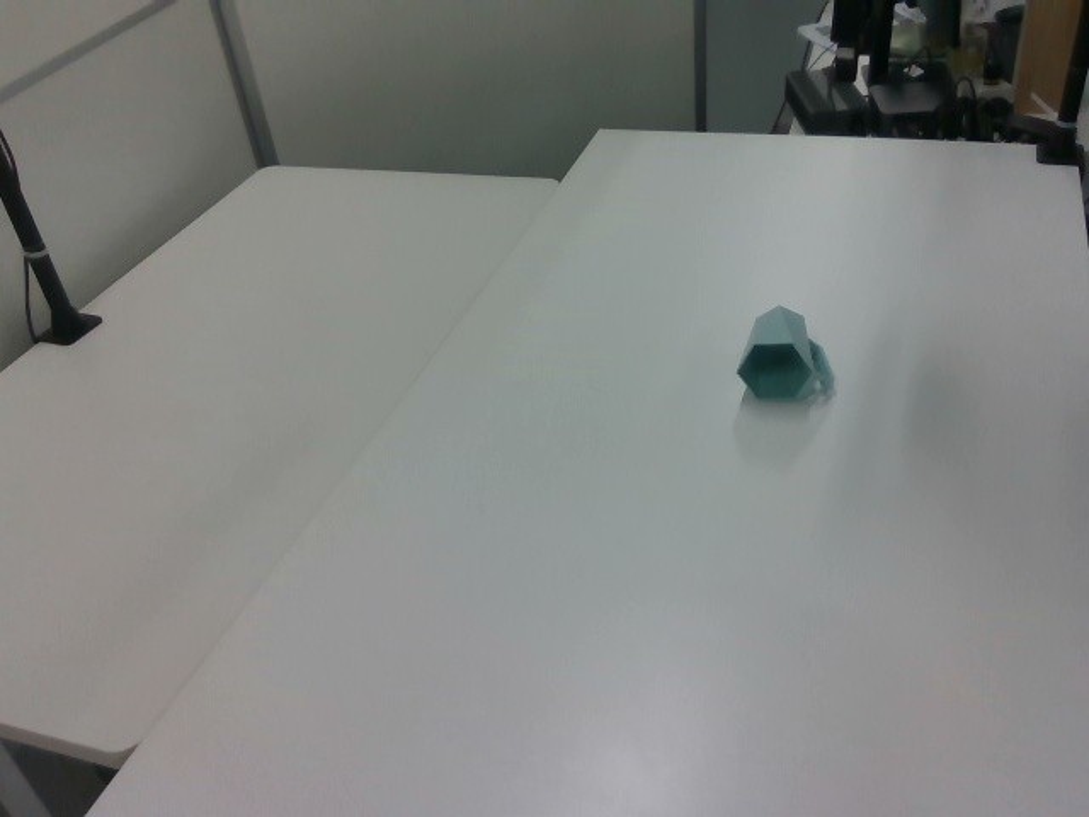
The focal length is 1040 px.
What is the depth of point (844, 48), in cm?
103.1
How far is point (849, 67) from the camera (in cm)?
103.9
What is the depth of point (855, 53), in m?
1.04
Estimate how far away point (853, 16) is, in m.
1.00
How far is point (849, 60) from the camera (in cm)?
103.6
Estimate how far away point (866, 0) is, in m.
1.02
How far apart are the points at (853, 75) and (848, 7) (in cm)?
7.5
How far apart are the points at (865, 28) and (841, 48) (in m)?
0.10
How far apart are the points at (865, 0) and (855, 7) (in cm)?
4.5
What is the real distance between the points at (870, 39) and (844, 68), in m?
0.10
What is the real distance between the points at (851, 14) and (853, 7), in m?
0.006
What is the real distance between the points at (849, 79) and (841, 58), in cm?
2.5
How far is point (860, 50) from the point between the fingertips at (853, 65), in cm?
4.3
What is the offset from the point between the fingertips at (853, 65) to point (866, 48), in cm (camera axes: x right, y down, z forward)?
2.2, -2.7, 2.6
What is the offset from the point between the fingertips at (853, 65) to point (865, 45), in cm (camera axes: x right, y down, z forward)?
2.0, -3.0, 2.5
